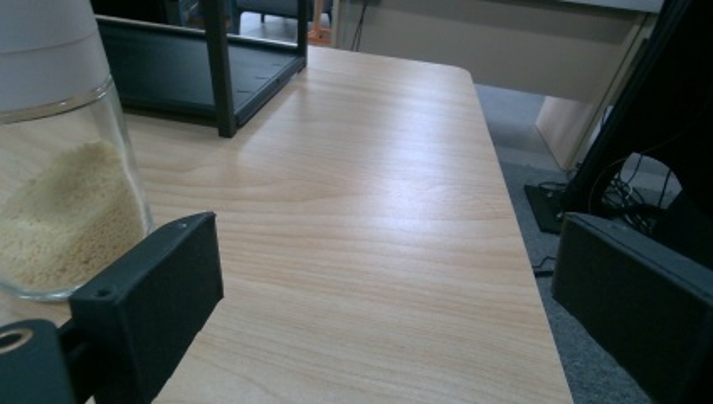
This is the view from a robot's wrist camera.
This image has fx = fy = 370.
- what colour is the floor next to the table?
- The floor is grey.
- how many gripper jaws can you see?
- Two gripper jaws are visible.
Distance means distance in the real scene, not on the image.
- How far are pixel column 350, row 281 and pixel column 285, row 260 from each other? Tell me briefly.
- 3.4 cm or so.
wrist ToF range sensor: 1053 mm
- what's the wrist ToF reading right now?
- The wrist ToF sensor reads 1053 mm.
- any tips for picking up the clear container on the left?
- Grip it gently around the body and keep it upright, since it may be breakable and its contents could spill.
